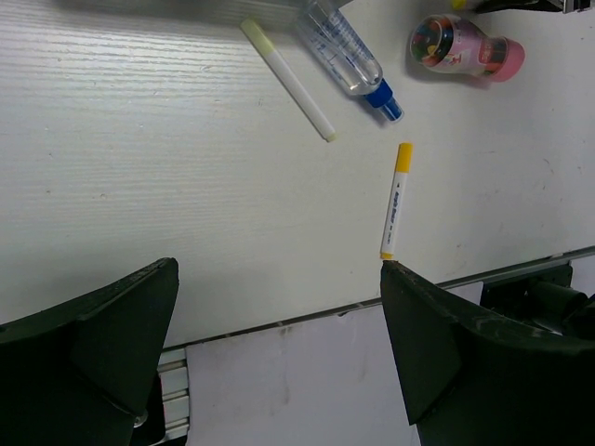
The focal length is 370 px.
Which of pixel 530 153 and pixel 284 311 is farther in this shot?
pixel 530 153

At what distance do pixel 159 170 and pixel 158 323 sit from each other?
6.96 inches

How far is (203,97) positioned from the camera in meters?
0.282

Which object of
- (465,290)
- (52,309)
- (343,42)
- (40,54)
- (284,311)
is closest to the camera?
(52,309)

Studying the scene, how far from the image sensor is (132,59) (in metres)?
0.256

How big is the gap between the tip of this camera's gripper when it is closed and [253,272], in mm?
186

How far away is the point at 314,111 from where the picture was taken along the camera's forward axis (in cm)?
32.2

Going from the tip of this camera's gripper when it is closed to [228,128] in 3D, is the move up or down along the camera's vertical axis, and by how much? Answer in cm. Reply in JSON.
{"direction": "up", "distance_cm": 9.6}

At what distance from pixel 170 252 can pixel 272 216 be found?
0.093 m

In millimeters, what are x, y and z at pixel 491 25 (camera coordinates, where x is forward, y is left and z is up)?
(398, -221, 222)

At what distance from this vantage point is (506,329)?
0.253ft

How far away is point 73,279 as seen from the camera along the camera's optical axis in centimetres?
26.9

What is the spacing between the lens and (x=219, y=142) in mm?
295

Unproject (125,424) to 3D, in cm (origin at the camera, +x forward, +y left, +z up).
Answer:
(10.4, 4.8, -5.7)

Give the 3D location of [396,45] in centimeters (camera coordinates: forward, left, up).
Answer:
(35.0, -10.2, 17.4)

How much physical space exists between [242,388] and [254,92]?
0.270m

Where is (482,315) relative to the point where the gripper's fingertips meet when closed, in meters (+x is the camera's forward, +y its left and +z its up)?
(-0.062, -0.052, -0.005)

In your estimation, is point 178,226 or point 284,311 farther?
point 284,311

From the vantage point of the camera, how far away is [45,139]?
0.244 meters

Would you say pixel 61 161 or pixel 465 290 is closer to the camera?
pixel 61 161

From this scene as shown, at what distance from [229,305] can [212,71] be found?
0.646ft

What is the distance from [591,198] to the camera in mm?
562

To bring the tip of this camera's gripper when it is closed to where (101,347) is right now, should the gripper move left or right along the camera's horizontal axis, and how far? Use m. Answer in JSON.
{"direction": "left", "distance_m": 0.042}

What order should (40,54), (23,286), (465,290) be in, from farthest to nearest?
(465,290) → (23,286) → (40,54)

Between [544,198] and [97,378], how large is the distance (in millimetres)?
586

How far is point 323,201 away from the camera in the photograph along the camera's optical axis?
1.145ft

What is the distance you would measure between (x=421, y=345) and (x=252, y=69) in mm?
260
